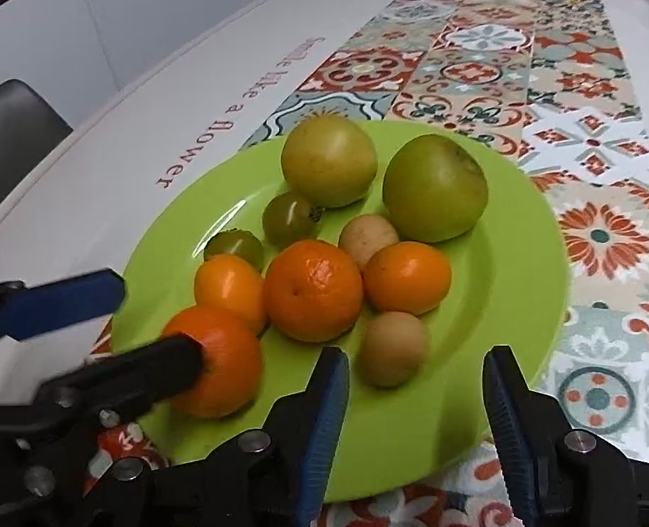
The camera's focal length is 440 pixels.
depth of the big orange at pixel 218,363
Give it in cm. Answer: Estimated at 14.4 centimetres.
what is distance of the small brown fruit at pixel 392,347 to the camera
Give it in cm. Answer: 15.2 centimetres from the camera.
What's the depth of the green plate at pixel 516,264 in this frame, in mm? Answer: Depth: 174 millimetres.
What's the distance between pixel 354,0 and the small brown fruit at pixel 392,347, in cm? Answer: 58.3 centimetres
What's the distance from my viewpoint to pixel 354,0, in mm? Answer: I'd estimate 562 millimetres.
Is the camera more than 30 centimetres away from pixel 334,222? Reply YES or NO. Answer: NO
